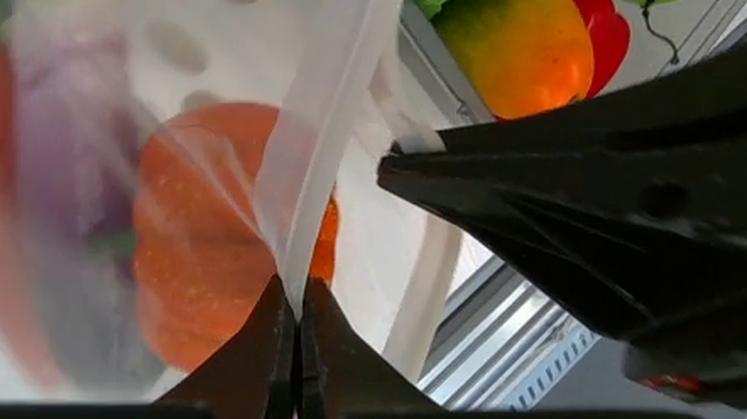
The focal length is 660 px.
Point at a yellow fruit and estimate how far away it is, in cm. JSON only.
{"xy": [517, 38], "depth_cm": 29.4}
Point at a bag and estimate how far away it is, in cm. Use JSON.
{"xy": [134, 105], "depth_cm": 31.3}
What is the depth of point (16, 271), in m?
0.31
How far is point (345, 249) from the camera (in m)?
0.41
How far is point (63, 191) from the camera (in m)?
0.31
